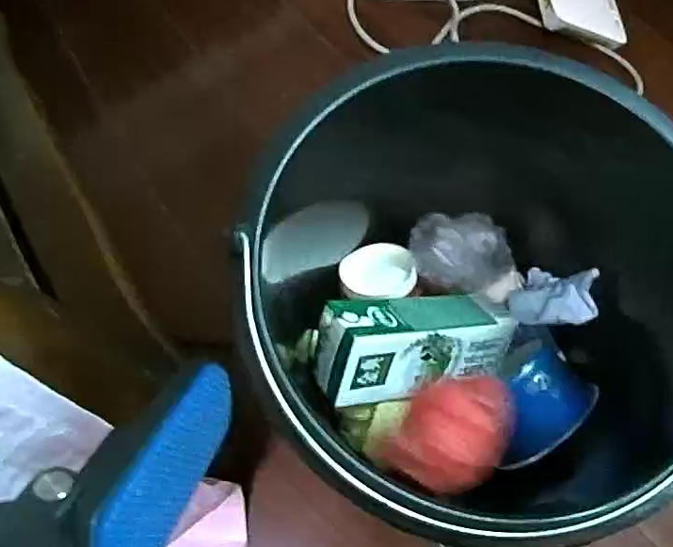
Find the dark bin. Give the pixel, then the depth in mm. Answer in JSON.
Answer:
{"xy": [497, 297], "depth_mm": 393}

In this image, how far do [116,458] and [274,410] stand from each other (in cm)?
12.5

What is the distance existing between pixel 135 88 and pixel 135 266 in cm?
20.1

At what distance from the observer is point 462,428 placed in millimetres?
310

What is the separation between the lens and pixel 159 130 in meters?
0.545

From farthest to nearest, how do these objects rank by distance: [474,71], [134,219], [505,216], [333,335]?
[134,219] → [505,216] → [333,335] → [474,71]

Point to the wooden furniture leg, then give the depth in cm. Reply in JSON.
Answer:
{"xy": [44, 190], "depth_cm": 41.9}

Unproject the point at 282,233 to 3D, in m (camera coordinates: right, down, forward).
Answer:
(-0.027, -0.020, 0.286)

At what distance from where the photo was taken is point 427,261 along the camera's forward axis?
1.280 ft

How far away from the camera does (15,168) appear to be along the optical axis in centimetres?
42.7

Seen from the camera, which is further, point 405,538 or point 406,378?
point 405,538

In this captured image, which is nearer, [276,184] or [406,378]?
[276,184]

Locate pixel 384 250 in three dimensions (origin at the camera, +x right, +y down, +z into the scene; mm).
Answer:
(33, -16, 402)

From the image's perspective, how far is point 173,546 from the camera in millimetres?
401

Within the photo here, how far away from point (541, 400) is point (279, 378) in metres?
0.197

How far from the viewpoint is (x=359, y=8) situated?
60.3cm

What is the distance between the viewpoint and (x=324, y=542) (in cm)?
41.3

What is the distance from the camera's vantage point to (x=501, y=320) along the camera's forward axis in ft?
1.219

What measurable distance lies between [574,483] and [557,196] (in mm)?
185
